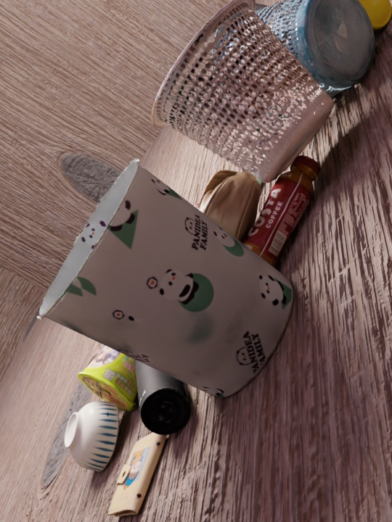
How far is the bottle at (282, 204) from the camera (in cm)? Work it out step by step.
Edges: (310, 157), (259, 256)
Real size ~ 15.7 cm
Size in the image = sqrt((310 - 259)**2 + (256 - 157)**2) = 111 px
Focal length ~ 670 px
Depth = focal length * real size / size in the image = 670 * 15.7 / 111 = 94.8 cm
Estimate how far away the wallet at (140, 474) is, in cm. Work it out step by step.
Edges: (151, 433), (121, 516)
Real size ~ 12.4 cm
Size in the image = sqrt((151 - 121)**2 + (516 - 433)**2) = 88 px
Depth = focal length * real size / size in the image = 670 * 12.4 / 88 = 94.4 cm
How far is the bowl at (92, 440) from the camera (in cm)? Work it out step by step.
Edges: (94, 401), (94, 472)
Real size ~ 11.9 cm
Size in the image = 472 - 401 = 71 px
Depth = focal length * real size / size in the image = 670 * 11.9 / 71 = 112.3 cm
